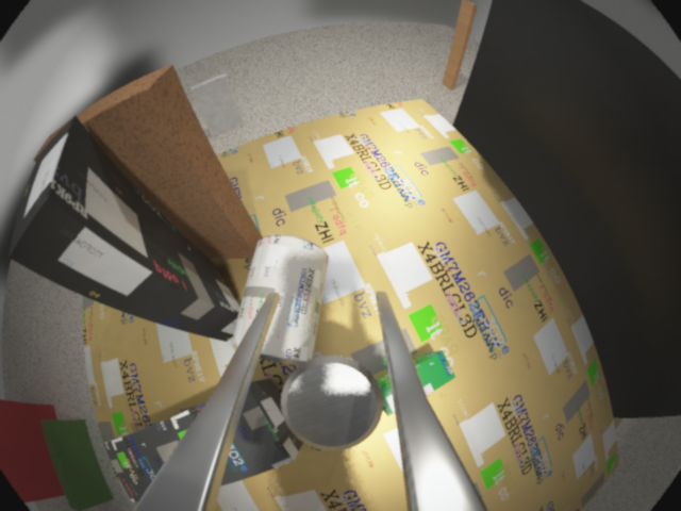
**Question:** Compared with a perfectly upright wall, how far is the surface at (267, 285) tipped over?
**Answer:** 83°

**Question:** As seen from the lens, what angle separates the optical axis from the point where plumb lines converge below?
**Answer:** 24°

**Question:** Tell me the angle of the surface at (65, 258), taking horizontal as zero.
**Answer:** 90°

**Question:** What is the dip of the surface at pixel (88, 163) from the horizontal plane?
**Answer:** 90°

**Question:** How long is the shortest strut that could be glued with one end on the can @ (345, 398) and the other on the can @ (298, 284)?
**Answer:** 5 mm

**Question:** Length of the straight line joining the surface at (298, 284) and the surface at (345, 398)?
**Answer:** 111 mm

